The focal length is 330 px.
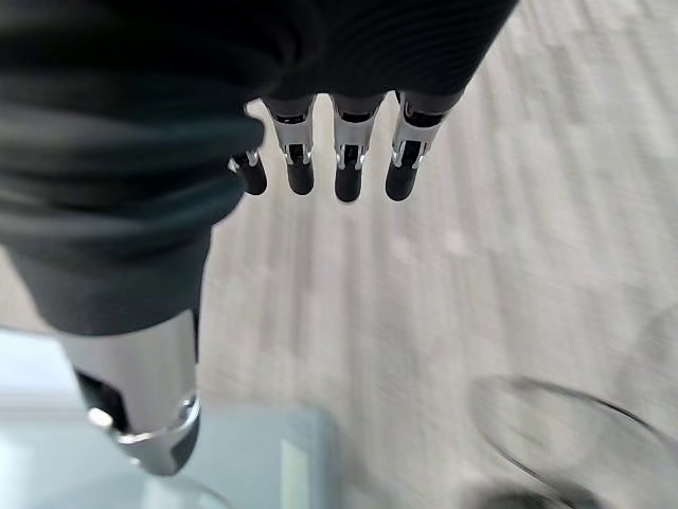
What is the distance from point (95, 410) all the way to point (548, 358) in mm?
652

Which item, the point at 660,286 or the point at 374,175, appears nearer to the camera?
the point at 660,286

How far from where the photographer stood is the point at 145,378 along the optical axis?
2.52 inches

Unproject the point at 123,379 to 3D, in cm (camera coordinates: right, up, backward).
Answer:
(-3.6, -2.0, -6.1)

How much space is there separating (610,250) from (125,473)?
75.3 centimetres

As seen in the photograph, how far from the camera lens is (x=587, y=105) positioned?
67.3 centimetres

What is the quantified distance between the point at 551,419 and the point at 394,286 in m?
0.335

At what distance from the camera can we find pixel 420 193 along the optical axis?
747 millimetres

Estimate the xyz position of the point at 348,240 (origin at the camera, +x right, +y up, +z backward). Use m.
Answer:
(0.062, 0.069, -0.777)

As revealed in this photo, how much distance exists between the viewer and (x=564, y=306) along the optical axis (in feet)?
1.877

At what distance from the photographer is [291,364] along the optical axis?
0.720m

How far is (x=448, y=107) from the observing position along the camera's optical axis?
11.4 centimetres

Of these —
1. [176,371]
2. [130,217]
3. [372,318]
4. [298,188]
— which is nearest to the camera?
[130,217]

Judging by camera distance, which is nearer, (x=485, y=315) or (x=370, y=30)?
(x=370, y=30)

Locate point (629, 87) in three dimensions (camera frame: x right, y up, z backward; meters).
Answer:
(0.609, 0.359, -0.652)

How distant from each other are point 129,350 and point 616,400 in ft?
2.234

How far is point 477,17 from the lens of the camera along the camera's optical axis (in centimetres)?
6.6

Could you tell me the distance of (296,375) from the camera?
706 mm

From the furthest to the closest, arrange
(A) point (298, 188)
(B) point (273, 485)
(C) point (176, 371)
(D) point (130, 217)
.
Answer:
(B) point (273, 485), (A) point (298, 188), (C) point (176, 371), (D) point (130, 217)

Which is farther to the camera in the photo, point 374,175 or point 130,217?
point 374,175

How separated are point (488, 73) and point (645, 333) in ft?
2.052

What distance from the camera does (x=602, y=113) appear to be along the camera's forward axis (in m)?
0.655

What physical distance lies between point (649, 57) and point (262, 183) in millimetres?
923
